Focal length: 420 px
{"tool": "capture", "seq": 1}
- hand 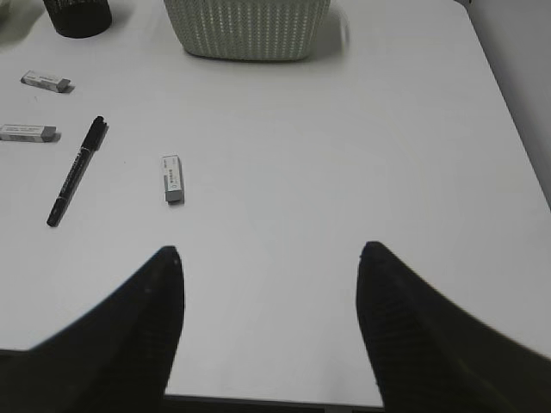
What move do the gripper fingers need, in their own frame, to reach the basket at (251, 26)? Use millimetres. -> 17mm left, 43mm up and 429mm forward.
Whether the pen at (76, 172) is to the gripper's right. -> No.
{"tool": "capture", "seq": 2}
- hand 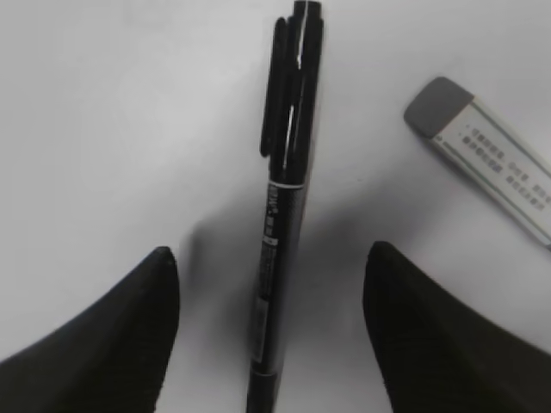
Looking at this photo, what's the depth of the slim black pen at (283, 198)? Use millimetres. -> 113mm.
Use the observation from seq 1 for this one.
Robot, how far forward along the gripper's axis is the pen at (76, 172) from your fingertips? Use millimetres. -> 293mm.
